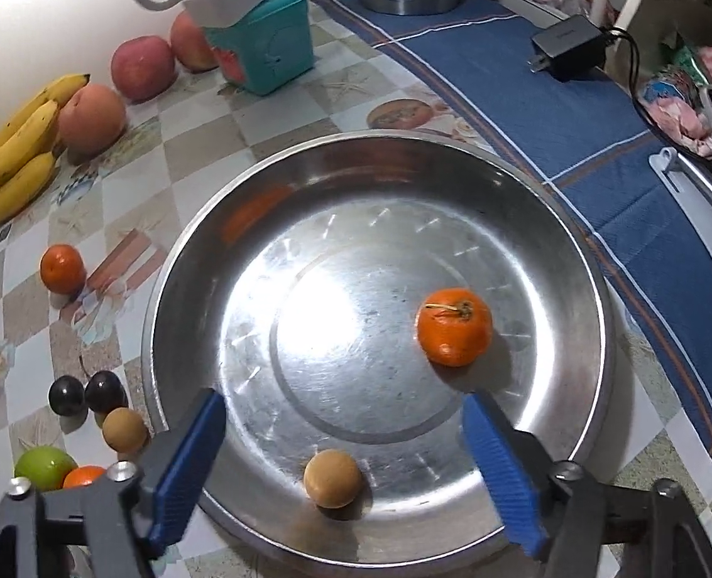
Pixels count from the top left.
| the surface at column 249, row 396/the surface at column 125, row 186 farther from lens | The surface at column 125, row 186. |
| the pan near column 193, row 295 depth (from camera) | 20 cm. |
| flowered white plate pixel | Not in view. |
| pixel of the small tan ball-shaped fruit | column 332, row 479 |
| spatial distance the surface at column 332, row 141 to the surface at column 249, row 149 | 9 cm. |
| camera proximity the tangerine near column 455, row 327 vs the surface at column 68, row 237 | The tangerine near column 455, row 327. |
